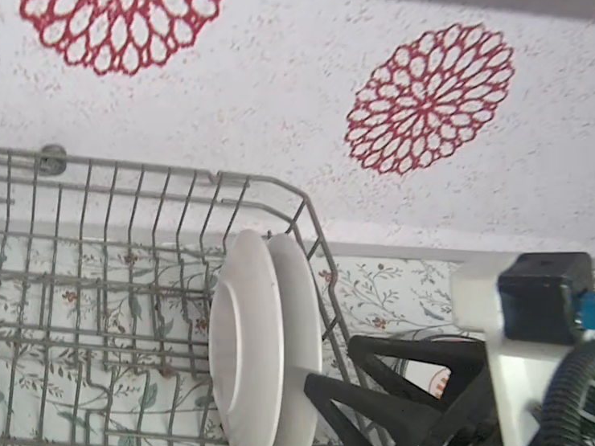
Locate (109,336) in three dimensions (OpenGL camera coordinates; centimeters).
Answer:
(-17.8, -10.3, -50.5)

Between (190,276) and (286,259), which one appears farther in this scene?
(190,276)

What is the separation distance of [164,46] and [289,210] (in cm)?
27.5

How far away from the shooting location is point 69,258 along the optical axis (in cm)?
56.1

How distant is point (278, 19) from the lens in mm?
582

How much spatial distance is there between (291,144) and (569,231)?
0.450 metres

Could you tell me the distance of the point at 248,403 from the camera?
393 mm

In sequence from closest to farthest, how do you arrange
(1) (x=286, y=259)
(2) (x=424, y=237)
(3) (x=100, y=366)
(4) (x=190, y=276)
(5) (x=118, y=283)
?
(1) (x=286, y=259) < (3) (x=100, y=366) < (5) (x=118, y=283) < (4) (x=190, y=276) < (2) (x=424, y=237)

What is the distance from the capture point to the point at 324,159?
715 mm

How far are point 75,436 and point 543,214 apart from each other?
0.705m

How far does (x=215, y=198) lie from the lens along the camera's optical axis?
0.673 metres

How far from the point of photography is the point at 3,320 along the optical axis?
1.539 ft

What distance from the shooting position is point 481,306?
0.295m

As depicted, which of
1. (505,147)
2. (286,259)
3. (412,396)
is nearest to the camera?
(412,396)

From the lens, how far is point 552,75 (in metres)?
0.747

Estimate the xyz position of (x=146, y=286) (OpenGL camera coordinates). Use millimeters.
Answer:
(-158, -63, -572)

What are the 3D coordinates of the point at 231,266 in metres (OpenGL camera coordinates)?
(-0.050, -0.031, -0.432)

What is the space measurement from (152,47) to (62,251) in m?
0.222

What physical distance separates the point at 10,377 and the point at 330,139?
444mm

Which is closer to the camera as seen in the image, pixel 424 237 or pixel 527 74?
pixel 527 74

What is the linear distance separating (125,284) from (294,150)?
0.255 metres

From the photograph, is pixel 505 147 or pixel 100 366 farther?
pixel 505 147

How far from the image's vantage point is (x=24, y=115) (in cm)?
53.0
